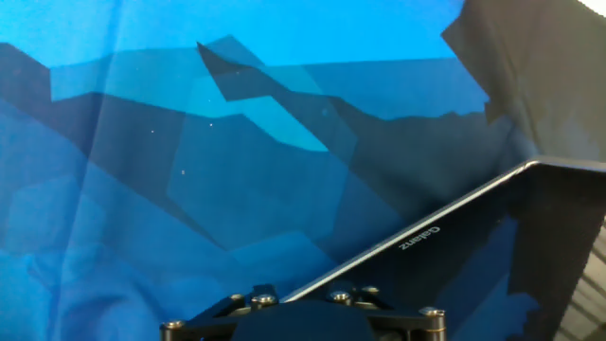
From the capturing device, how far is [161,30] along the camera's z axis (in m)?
0.347

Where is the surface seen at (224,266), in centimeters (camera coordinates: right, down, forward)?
(-7.6, 8.3, 39.7)

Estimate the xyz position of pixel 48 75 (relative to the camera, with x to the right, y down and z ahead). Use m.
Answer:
(-0.194, -0.076, 0.322)

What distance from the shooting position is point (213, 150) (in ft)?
1.240

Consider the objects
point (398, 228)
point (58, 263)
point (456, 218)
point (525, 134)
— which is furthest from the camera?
point (525, 134)

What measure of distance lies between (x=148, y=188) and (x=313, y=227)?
16.1 centimetres

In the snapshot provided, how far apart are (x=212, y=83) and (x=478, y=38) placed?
29.9cm

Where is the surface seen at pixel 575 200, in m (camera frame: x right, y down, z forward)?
(0.246, 0.022, 0.393)

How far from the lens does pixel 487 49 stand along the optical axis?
480 millimetres

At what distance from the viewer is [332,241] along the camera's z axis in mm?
437

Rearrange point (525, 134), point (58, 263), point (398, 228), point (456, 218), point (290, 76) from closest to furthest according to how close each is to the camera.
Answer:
point (58, 263) < point (290, 76) < point (456, 218) < point (398, 228) < point (525, 134)

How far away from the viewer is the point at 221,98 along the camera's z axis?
0.374 m

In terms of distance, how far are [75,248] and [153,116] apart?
0.122m

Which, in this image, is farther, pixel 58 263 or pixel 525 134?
pixel 525 134

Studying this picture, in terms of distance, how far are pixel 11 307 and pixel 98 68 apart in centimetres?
19.8

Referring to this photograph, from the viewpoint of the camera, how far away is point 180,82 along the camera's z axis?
35.9cm

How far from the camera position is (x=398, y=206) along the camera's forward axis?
18.21 inches

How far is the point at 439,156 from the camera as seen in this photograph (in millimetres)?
475

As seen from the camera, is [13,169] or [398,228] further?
[398,228]

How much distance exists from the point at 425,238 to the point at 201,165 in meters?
0.221

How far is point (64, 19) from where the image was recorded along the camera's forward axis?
0.320 m

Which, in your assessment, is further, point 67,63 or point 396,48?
point 396,48

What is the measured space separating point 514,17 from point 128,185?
1.472 ft
